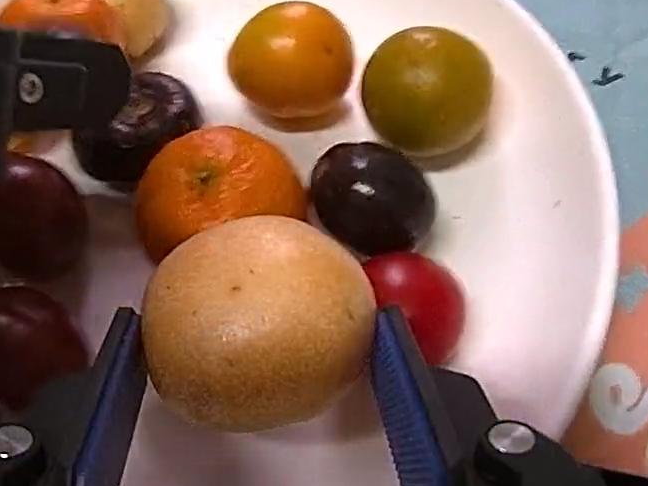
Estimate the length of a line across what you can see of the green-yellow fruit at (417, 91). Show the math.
True span ≈ 3.9 cm
Edge pixels: (360, 83), (491, 102)
Span in the image = √((491 - 360)² + (102 - 83)²) = 132 px
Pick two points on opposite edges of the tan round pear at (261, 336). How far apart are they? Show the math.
True span ≈ 4.1 cm
Edge pixels: (244, 217), (275, 428)
Span in the image = √((275 - 244)² + (428 - 217)²) = 213 px
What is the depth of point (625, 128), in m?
0.185
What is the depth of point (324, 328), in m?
0.105
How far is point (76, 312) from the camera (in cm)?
17.8
